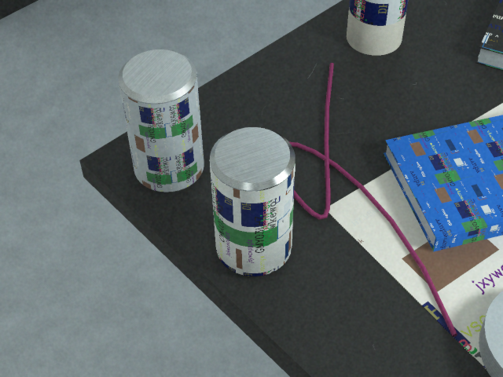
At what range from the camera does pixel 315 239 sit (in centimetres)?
75.9

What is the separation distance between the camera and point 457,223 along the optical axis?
743 mm

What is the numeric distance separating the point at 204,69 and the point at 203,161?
1.42 m

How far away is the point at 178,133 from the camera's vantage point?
73.6 centimetres

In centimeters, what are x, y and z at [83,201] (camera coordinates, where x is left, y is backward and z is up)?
(37.3, -191.5, -2.9)

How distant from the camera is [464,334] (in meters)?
0.69

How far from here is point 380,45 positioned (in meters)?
0.90

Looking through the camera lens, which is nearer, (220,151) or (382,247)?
(220,151)

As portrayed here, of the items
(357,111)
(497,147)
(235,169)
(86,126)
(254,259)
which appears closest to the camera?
(235,169)

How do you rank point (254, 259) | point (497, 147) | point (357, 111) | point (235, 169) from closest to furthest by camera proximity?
point (235, 169)
point (254, 259)
point (497, 147)
point (357, 111)

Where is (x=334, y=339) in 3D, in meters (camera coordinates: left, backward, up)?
(-0.067, -0.693, -0.122)

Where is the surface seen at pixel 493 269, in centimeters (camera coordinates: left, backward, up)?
(-20.6, -73.5, -6.9)

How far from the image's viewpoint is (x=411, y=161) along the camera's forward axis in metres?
0.79

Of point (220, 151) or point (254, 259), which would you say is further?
point (254, 259)

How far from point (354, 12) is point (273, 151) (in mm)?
290

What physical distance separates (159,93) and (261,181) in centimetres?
12.6

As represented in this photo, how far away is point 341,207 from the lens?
0.78 m

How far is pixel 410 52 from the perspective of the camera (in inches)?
36.09

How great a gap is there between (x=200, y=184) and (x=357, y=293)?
0.598 feet

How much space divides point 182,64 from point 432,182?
247 millimetres

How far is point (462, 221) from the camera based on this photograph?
2.441 feet

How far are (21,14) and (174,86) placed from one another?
1.77m
